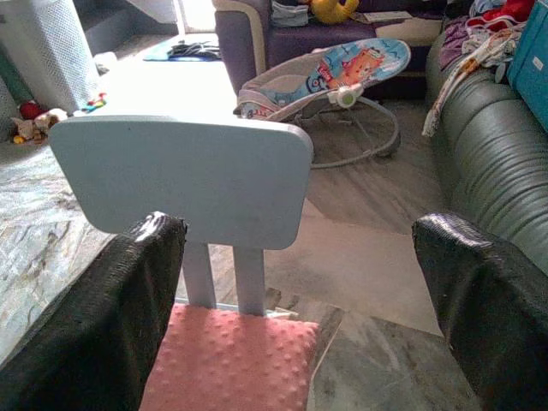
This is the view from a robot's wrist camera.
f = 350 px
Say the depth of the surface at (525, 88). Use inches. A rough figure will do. It's about 31 inches away.
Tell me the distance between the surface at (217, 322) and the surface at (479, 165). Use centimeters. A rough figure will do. roughly 66 centimeters
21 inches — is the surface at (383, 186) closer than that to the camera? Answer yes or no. No.
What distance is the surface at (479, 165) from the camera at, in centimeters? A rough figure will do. About 79 centimeters from the camera.
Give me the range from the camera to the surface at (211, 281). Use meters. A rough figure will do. I'd say 0.58 meters.
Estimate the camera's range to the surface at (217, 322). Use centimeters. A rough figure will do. 54 centimeters.
